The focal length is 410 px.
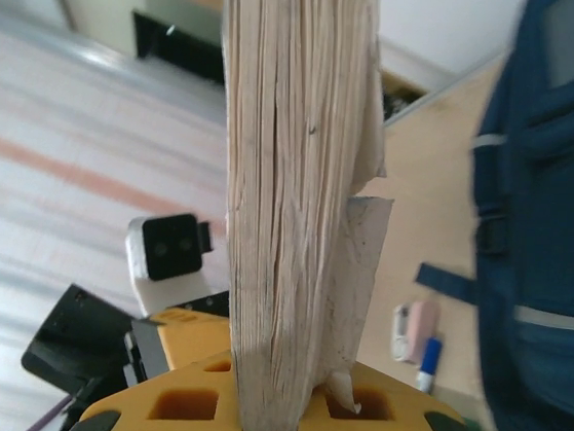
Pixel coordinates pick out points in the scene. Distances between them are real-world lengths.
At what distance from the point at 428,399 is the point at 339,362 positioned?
0.052 ft

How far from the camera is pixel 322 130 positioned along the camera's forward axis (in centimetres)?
5.9

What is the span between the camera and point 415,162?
0.59 m

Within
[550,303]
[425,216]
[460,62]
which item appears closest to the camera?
[550,303]

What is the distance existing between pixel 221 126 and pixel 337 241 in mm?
825

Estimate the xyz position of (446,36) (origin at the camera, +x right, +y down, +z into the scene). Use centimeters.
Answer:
(23.2, -26.0, 59.7)

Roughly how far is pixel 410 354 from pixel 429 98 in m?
0.39

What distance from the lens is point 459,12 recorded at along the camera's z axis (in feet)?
1.78

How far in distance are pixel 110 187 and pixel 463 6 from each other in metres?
0.66

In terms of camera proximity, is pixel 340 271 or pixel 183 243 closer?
pixel 340 271

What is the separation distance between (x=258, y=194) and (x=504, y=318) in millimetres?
302

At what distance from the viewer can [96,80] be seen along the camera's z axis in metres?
0.78

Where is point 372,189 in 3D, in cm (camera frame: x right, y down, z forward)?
(14.4, -4.3, 69.1)

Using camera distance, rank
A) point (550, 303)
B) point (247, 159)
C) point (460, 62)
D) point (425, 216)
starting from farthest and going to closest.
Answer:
1. point (460, 62)
2. point (425, 216)
3. point (550, 303)
4. point (247, 159)

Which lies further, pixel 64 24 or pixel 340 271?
pixel 64 24

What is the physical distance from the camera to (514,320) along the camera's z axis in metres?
0.27

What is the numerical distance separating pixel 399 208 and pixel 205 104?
47.8 centimetres

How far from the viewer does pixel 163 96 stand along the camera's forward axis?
82.0 centimetres

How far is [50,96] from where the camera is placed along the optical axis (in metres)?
0.76

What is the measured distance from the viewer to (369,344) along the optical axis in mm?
529

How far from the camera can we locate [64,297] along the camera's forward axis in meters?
0.28

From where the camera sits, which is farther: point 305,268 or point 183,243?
point 183,243

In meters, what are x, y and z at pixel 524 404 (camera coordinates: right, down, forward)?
(0.153, 0.122, 0.265)
